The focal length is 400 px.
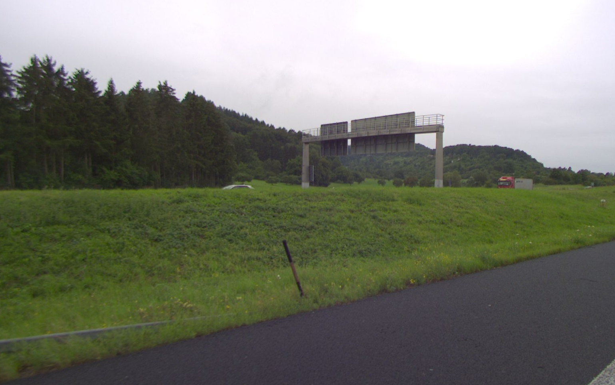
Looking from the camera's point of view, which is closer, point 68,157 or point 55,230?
point 55,230

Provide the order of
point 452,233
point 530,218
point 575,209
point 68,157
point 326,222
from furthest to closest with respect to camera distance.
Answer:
point 68,157 > point 575,209 > point 530,218 > point 452,233 > point 326,222

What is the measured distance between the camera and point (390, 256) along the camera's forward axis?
10.5m

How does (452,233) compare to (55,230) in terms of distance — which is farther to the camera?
(452,233)

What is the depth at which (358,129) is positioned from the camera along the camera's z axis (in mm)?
47308

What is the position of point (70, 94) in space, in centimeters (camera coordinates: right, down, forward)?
(-3127, -1244, 5447)

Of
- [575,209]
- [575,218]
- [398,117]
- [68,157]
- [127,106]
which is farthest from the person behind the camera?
[127,106]

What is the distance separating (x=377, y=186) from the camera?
22.5m

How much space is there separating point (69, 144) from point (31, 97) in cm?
965

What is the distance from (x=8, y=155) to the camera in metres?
45.3

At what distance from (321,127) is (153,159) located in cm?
3154

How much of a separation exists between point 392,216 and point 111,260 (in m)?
9.58

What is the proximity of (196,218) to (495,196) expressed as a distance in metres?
19.7

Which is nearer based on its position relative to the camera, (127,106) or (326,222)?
(326,222)

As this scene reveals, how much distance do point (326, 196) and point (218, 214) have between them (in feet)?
19.2

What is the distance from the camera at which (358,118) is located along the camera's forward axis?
47.2 meters

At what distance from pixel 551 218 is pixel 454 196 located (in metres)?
5.26

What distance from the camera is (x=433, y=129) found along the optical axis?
38.2 metres

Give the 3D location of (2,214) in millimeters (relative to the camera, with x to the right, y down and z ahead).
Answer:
(-6108, 436, 8320)

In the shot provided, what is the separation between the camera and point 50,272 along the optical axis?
673cm

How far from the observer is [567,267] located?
8122mm

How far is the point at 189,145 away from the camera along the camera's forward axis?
78.2 meters

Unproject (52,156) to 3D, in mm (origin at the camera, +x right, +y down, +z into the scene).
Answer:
(-33187, -4453, 53747)
